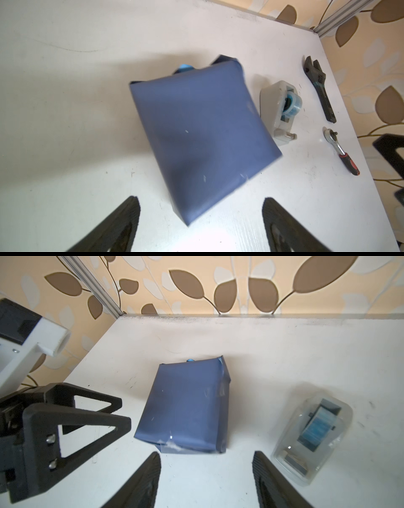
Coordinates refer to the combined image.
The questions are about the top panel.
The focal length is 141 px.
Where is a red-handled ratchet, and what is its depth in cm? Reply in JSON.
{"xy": [341, 153], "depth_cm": 38.5}
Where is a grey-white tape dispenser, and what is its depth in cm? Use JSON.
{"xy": [277, 109], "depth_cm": 27.0}
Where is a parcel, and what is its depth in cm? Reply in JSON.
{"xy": [197, 135], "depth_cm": 14.4}
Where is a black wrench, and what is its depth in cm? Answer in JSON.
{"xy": [319, 87], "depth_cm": 41.7}
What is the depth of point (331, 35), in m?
0.546
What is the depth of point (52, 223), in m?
0.144
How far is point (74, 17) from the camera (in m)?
0.198
